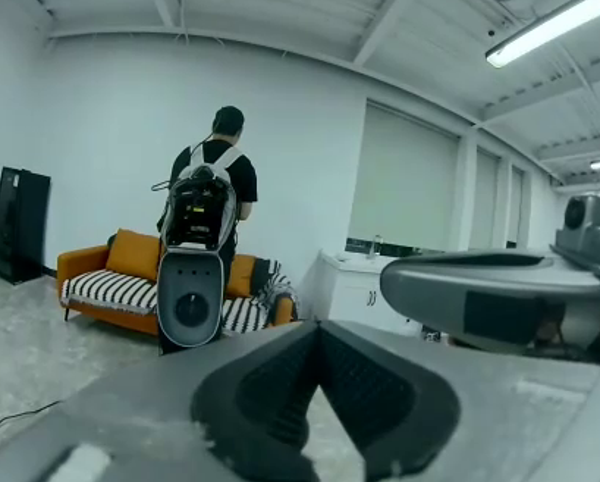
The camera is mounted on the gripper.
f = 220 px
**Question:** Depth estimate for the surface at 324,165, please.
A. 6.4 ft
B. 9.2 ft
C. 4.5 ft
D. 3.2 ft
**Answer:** A. 6.4 ft

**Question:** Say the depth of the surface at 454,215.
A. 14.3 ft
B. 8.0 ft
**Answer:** B. 8.0 ft

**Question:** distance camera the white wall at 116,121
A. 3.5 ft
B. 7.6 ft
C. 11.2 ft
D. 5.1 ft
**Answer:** D. 5.1 ft

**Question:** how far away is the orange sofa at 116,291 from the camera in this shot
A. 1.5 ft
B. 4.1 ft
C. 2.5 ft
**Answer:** B. 4.1 ft

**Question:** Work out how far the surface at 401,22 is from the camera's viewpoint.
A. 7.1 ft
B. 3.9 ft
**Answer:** B. 3.9 ft

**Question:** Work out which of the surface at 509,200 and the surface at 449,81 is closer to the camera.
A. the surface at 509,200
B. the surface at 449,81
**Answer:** B. the surface at 449,81

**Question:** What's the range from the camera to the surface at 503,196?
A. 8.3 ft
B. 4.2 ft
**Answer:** A. 8.3 ft

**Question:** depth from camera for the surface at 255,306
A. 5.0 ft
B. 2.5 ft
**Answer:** A. 5.0 ft

